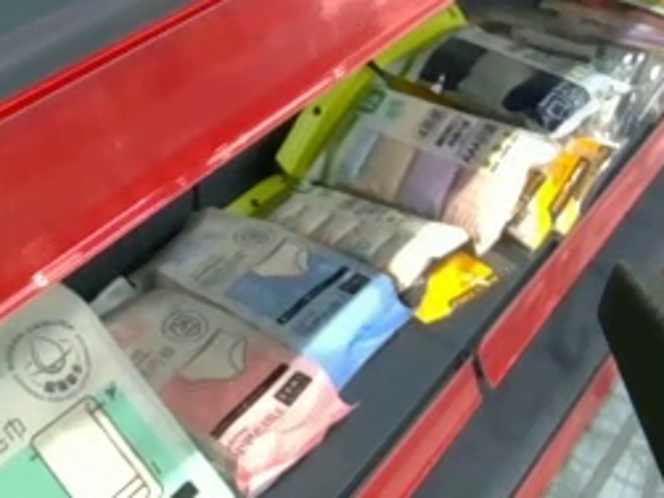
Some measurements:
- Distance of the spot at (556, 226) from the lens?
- 85.9cm
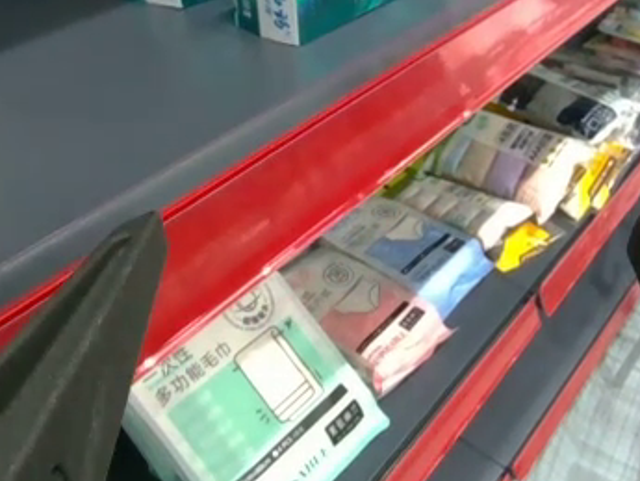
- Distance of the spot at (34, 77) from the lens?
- 25.7cm
